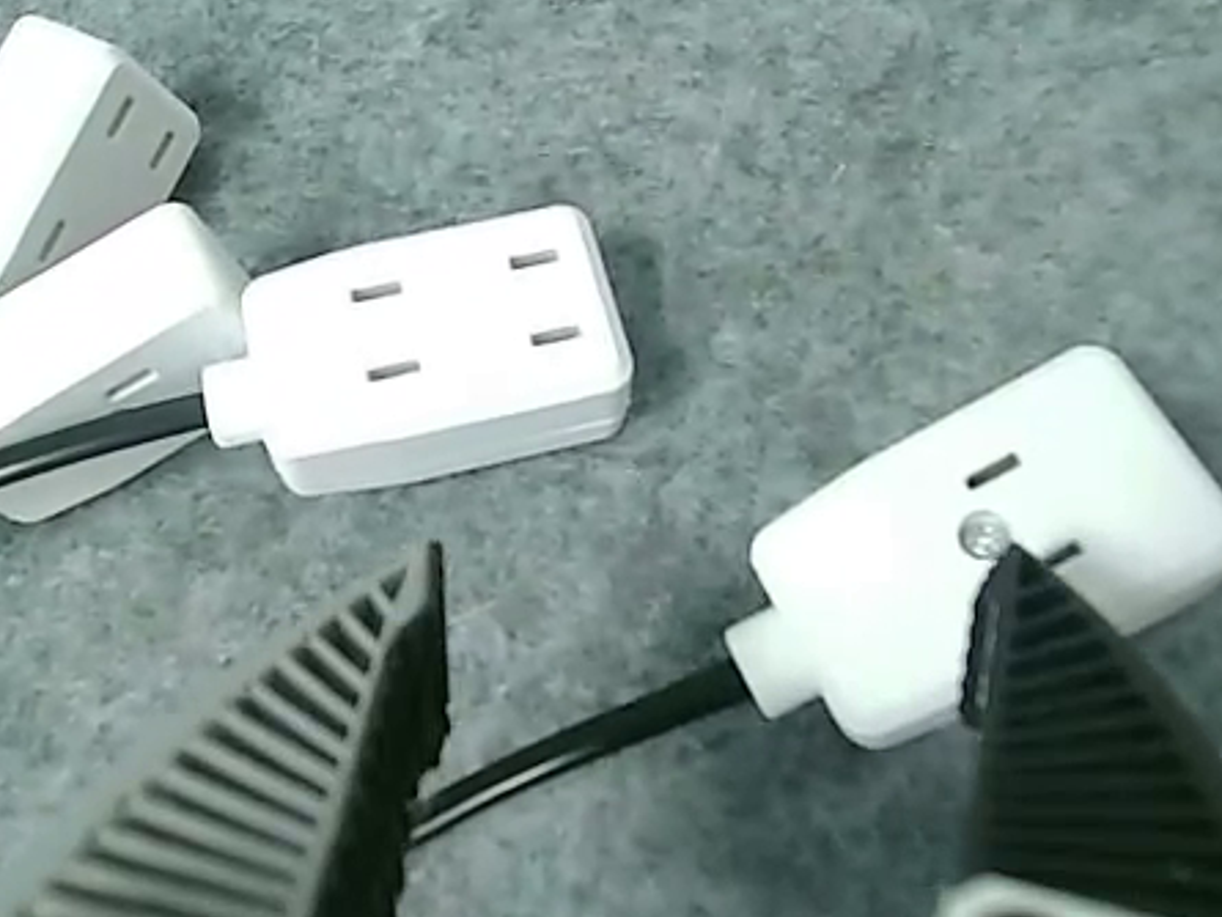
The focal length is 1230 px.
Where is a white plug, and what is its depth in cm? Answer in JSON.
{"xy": [1066, 465], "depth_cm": 14.5}
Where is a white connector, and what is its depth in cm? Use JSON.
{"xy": [67, 144], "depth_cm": 19.1}
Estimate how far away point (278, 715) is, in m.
0.098
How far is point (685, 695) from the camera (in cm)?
15.9
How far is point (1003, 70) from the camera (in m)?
0.194
